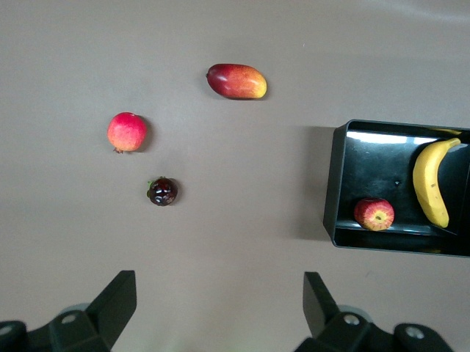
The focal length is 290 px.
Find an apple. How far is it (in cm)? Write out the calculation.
Position in the image: (374, 214)
Edges: (374, 198), (374, 230)
Size in pixels = 230 - 198 = 32 px
Real size: about 6.6 cm
Distance = focal length * real size / size in pixels = 290 * 6.6 / 32 = 59.8 cm
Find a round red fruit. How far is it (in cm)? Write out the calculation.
Position in the image: (128, 131)
Edges: (120, 152), (133, 113)
Size in pixels = sqrt((133 - 120)^2 + (152 - 113)^2) = 41 px
Real size: about 8.2 cm
Distance = focal length * real size / size in pixels = 290 * 8.2 / 41 = 58.0 cm
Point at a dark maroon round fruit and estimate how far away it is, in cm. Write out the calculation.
Position in the image: (162, 191)
Edges: (150, 185), (176, 198)
Size in pixels = sqrt((176 - 150)^2 + (198 - 185)^2) = 29 px
Real size: about 5.9 cm
Distance = focal length * real size / size in pixels = 290 * 5.9 / 29 = 59.0 cm
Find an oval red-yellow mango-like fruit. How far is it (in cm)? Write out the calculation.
Position in the image: (236, 81)
Edges: (208, 81), (266, 81)
Size in pixels = 266 - 208 = 58 px
Real size: about 11.7 cm
Distance = focal length * real size / size in pixels = 290 * 11.7 / 58 = 58.5 cm
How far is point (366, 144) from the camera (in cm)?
61.4
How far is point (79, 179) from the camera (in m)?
0.643
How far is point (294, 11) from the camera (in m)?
0.581
